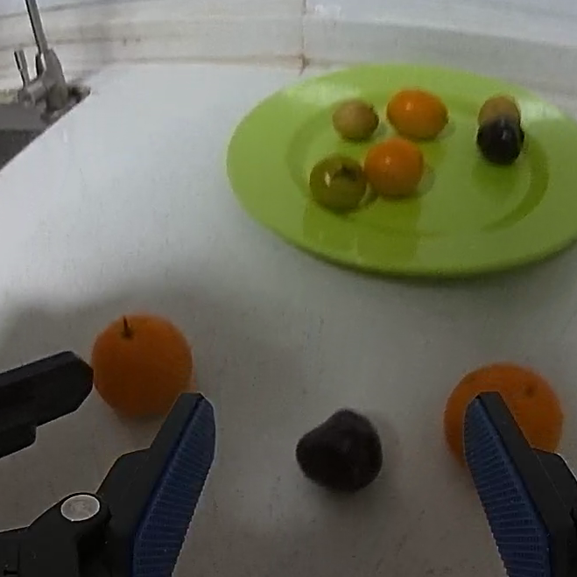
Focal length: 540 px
<question>Relative to where the green plate located at [474, 218] is, is the dark fruit located at [342, 455] farther from the lens or closer to it?</question>
<answer>closer</answer>
<question>Horizontally in the photo, is the path from the green plate located at [474, 218] to the dark fruit located at [342, 455] to the right or to the left?</question>
<answer>left</answer>
<question>Moving the green plate located at [474, 218] toward the dark fruit located at [342, 455]: up or down, as seen in the picture?</question>
<answer>down</answer>
<question>Suppose the fingers open to 1 cm. Is the dark fruit located at [342, 455] too wide to slip between them?</question>
<answer>Yes</answer>
